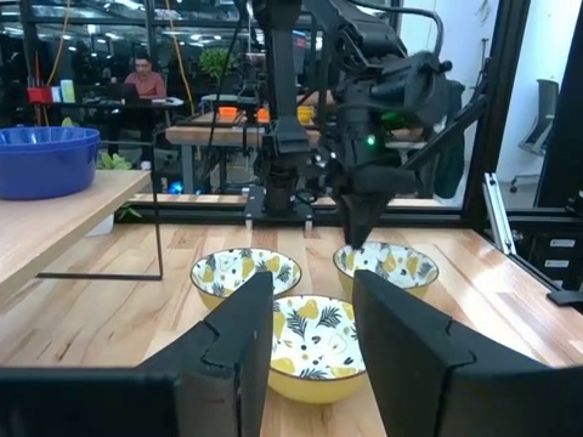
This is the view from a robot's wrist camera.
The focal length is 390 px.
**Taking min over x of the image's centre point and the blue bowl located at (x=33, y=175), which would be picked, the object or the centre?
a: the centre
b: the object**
b

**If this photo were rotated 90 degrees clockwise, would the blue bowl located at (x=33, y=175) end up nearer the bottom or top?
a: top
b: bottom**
a

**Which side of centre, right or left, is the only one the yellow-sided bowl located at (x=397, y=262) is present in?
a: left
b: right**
b

